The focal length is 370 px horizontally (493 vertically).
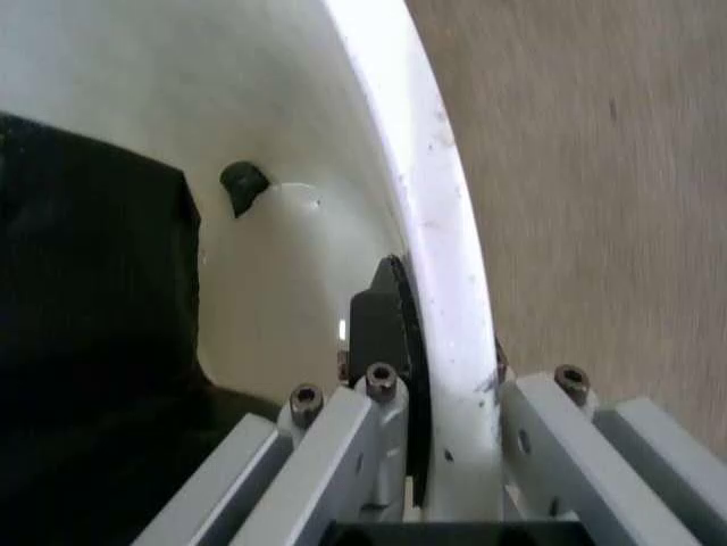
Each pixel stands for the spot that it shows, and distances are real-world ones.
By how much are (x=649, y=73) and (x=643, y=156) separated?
0.063 m

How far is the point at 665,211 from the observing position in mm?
361

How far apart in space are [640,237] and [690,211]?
4.7 centimetres

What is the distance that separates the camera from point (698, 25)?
358 millimetres

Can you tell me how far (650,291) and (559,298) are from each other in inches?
3.33

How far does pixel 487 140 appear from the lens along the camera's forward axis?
1.333 ft

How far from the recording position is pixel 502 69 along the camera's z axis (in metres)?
0.405

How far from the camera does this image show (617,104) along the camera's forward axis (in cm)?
37.3

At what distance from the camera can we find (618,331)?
1.210 ft

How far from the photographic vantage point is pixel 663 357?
1.178ft

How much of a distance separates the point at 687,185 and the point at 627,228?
0.200ft

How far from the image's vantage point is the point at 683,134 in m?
0.359

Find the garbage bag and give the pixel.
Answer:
(92, 296)

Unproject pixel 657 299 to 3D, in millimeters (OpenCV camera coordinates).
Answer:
(298, 18, 362)

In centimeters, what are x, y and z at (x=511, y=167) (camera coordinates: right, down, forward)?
(16.6, -8.7, 39.7)
